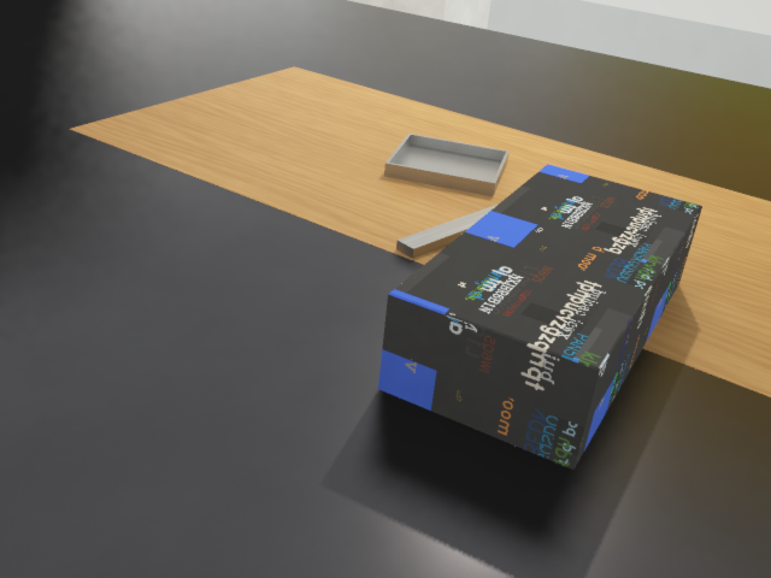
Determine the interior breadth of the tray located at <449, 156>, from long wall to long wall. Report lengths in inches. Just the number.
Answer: 2.8
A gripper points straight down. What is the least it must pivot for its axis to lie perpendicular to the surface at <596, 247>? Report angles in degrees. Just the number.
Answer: 0
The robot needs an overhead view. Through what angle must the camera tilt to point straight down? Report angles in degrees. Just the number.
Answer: 60
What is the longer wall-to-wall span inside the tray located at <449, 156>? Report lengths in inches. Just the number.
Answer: 3.2
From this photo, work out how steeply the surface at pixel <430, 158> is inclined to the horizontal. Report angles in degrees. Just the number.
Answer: 0
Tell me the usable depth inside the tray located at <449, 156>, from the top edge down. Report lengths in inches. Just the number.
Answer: 0.3
